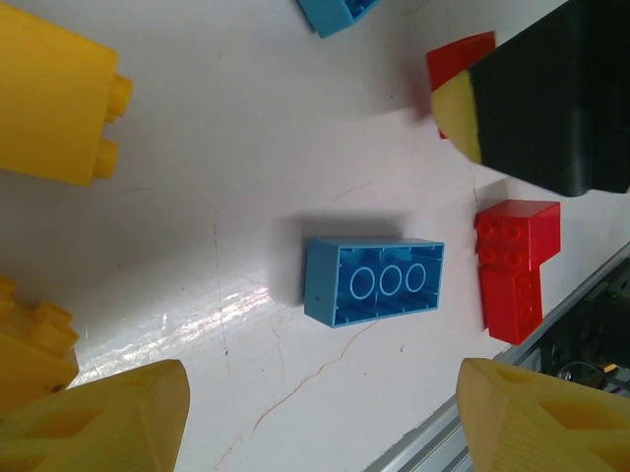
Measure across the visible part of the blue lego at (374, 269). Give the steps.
Actual size ≈ 3.3 cm
Edges: (374, 240), (374, 320)
Size in the image = 320 - 240 = 80 px
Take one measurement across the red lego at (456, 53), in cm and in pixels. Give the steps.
Actual size ≈ 3.1 cm
Edges: (429, 72), (490, 31)
Size in the image = √((490 - 429)² + (72 - 31)²) = 73 px
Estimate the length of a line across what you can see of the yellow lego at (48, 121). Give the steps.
Actual size ≈ 3.1 cm
Edges: (37, 176), (69, 31)
Size in the image = √((69 - 37)² + (176 - 31)²) = 148 px
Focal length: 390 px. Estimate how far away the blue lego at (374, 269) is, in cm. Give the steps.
Distance = focal length × actual size / size in the image = 390 × 3.3 / 80 = 16.1 cm
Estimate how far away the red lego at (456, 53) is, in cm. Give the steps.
Distance = focal length × actual size / size in the image = 390 × 3.1 / 73 = 16.6 cm
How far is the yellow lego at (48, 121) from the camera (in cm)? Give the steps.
Distance = focal length × actual size / size in the image = 390 × 3.1 / 148 = 8.2 cm
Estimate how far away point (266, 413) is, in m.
0.160
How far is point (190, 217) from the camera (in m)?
0.131
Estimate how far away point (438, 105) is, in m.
0.161
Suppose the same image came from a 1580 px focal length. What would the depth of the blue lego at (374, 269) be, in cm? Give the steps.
Distance = focal length × actual size / size in the image = 1580 × 3.3 / 80 = 65.2 cm
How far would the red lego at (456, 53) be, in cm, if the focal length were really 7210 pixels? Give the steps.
Distance = focal length × actual size / size in the image = 7210 × 3.1 / 73 = 306.2 cm
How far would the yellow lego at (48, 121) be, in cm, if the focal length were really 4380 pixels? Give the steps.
Distance = focal length × actual size / size in the image = 4380 × 3.1 / 148 = 91.7 cm
